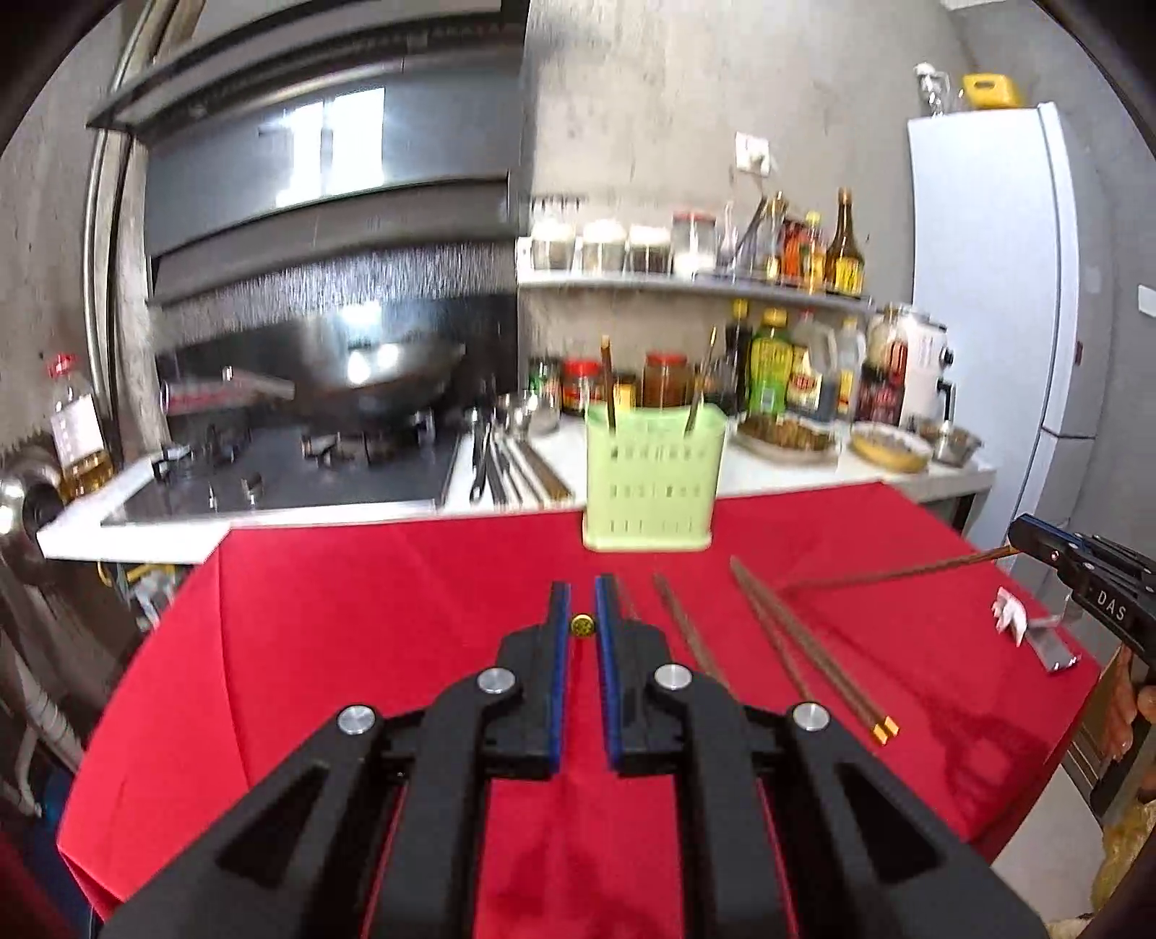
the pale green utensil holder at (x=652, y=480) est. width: 13.1 centimeters
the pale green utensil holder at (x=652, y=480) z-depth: 43.4 centimeters
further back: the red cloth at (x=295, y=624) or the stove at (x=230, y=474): the stove
